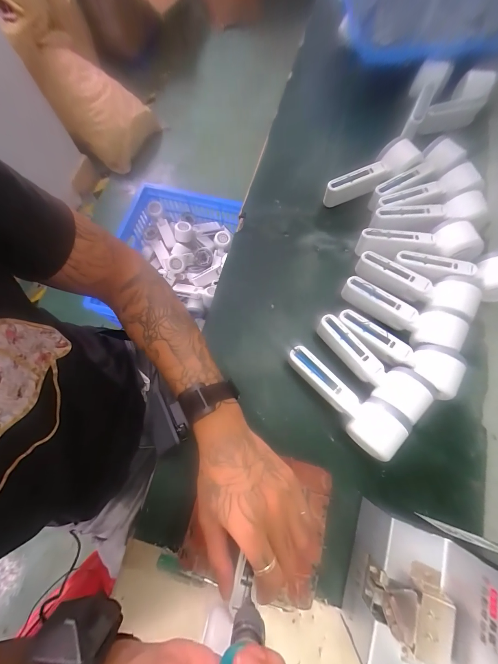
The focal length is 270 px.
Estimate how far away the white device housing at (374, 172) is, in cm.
43.3
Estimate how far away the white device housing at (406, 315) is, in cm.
37.1
